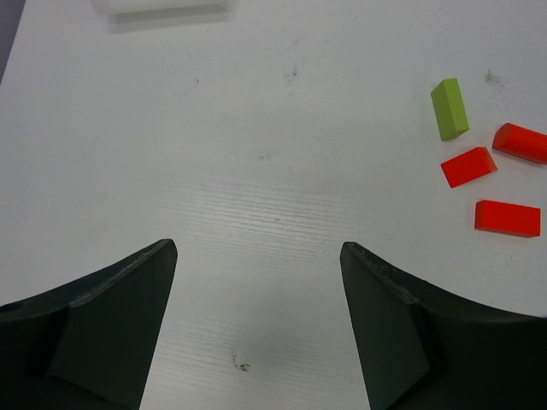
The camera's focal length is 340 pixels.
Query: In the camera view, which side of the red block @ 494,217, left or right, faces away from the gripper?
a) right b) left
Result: a
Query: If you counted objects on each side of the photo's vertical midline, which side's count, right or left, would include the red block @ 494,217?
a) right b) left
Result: a
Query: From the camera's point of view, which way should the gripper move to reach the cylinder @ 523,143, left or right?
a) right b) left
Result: a
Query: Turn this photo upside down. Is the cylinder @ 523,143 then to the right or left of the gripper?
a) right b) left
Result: b
